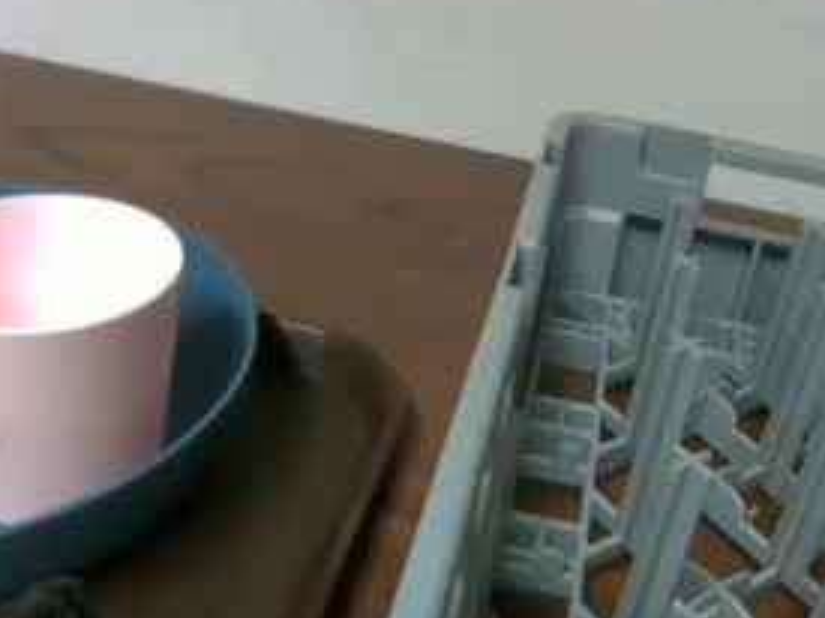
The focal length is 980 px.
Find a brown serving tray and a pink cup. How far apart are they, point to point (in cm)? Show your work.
Brown serving tray: at (214, 589), depth: about 29.3 cm
Pink cup: at (34, 277), depth: about 30.6 cm
Difference across the image: about 11.3 cm
Depth difference = 30.6 - 29.3 = 1.3 cm
Distance = sqrt(difference across the image^2 + depth difference^2) = sqrt(11.3^2 + 1.3^2) = 11.4 cm
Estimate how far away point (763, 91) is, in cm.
58.7
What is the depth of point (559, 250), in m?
0.43
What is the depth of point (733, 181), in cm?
61.6
